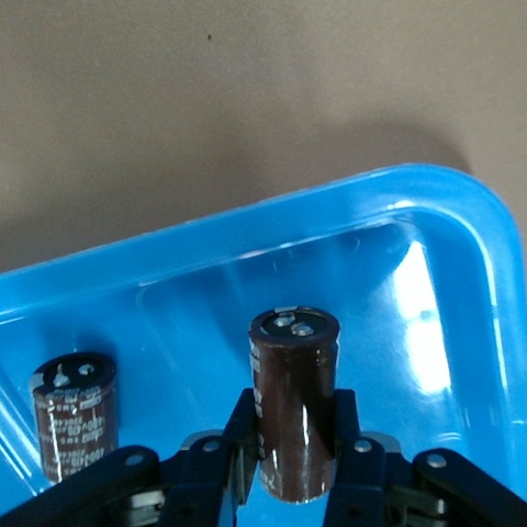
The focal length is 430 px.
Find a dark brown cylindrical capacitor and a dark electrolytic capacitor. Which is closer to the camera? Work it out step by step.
Dark brown cylindrical capacitor: at (73, 387), depth ≈ 16.1 cm
Dark electrolytic capacitor: at (292, 339), depth ≈ 12.6 cm
Compare the depths: 12.6 < 16.1
Closer: dark electrolytic capacitor
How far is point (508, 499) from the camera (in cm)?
9.5
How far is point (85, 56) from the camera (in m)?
0.14
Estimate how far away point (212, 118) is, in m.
0.15
